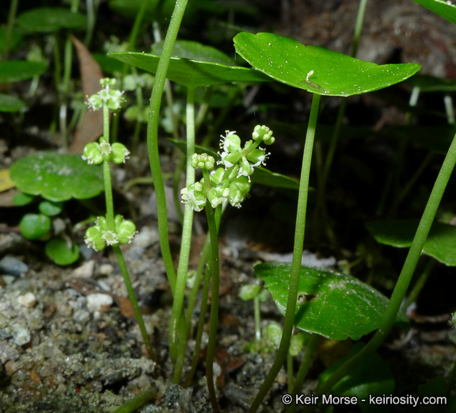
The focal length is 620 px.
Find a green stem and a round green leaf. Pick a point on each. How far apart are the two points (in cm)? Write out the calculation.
Green stem: at (184, 246), depth ≈ 8.4 cm
Round green leaf: at (317, 66), depth ≈ 7.7 cm
Offset across the image ≈ 2.9 cm
Depth offset = 8.4 - 7.7 = 0.7 cm
Distance = sqrt(offset across the image^2 + depth offset^2) = sqrt(2.9^2 + 0.7^2) = 3.0 cm
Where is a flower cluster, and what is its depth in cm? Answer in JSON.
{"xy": [229, 172], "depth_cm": 7.4}
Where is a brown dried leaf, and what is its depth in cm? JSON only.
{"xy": [89, 90], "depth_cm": 13.4}
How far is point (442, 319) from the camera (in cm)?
12.1
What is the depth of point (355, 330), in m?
0.077
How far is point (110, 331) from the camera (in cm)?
10.0
